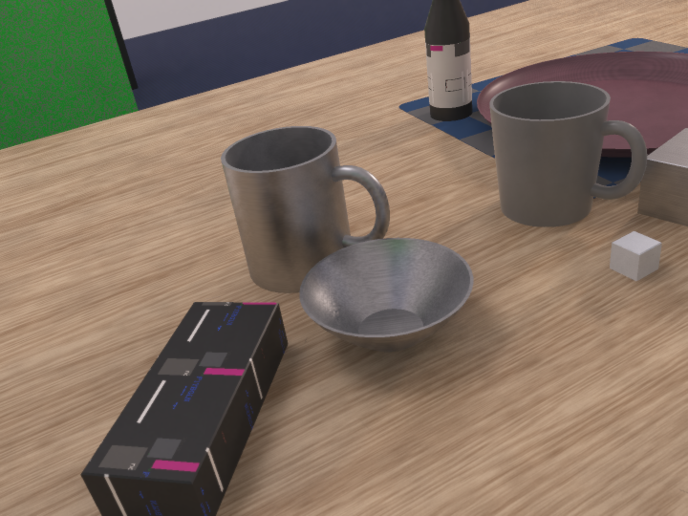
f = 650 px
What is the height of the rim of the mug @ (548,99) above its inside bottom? Around 3.3 in
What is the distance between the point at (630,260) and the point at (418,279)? Around 5.4 in
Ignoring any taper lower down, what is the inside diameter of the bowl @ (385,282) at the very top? Around 4.0 in
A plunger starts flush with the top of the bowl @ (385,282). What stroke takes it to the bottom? Around 1.4 in
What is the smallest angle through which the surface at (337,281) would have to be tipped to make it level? Around 51°
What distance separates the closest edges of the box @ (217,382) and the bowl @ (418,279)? Around 0.6 in
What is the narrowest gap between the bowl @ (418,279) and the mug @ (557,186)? Around 4.0 in
